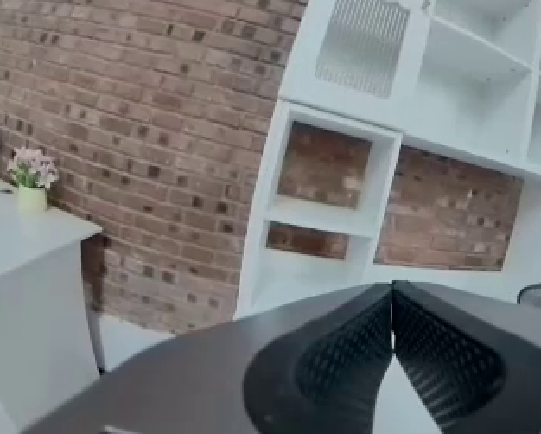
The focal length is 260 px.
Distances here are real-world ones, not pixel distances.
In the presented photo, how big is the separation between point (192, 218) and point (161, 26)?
2.173ft

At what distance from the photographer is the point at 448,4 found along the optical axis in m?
0.564

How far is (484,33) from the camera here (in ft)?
1.867

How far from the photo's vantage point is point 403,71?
466mm

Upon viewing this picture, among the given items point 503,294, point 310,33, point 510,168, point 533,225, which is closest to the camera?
point 310,33

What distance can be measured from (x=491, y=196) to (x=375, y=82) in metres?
0.794

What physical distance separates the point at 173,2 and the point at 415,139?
3.104 feet

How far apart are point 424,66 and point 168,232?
1051mm

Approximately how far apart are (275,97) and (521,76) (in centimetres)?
82.1

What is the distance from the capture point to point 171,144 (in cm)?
89.9

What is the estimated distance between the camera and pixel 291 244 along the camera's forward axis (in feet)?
3.076

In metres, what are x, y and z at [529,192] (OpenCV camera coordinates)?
(0.971, -0.031, 0.674)

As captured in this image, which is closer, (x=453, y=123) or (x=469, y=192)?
(x=453, y=123)

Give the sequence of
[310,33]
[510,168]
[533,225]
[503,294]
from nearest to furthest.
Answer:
[310,33]
[510,168]
[533,225]
[503,294]

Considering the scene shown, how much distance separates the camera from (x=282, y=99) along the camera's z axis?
0.531m

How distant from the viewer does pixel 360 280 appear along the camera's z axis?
0.641 m

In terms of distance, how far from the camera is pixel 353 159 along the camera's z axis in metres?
0.839

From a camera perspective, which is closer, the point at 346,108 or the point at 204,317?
the point at 346,108

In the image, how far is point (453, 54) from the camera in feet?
1.771

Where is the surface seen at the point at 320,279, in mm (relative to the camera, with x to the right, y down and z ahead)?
(149, 201, 850)

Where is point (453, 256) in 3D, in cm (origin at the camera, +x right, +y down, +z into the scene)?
(71.4, 20.5, 90.3)

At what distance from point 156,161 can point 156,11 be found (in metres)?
0.524
